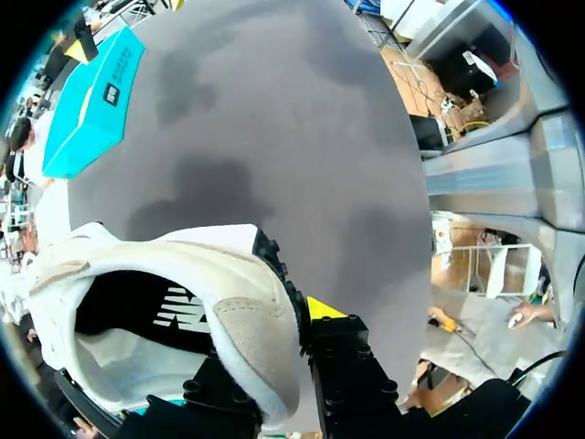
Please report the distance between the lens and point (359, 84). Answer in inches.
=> Estimated at 12.1 inches.
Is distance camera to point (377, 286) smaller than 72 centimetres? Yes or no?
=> yes
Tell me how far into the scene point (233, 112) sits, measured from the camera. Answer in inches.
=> About 11.9 inches.
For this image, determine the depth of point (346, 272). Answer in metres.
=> Depth: 0.334 metres.
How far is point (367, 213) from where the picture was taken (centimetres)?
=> Roughly 32.8 centimetres.
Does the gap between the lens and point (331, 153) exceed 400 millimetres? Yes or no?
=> no
